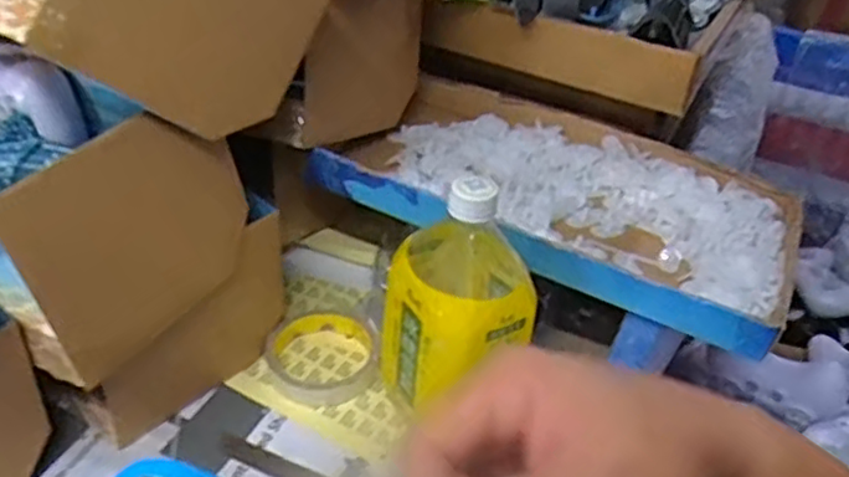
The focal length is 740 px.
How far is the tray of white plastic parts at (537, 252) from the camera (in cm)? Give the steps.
Edge pixels: (313, 152), (779, 334)
Real size ≈ 40.6 cm
Apparent size = √((779 − 313)² + (334 − 152)²) = 500 px
Depth = focal length × real size ÷ apparent size = 740 × 40.6 ÷ 500 = 60.1 cm
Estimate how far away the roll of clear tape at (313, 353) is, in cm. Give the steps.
Edge pixels: (264, 355), (377, 355)
Real size ≈ 9.1 cm
Apparent size = 377 − 264 = 113 px
Depth = focal length × real size ÷ apparent size = 740 × 9.1 ÷ 113 = 59.6 cm
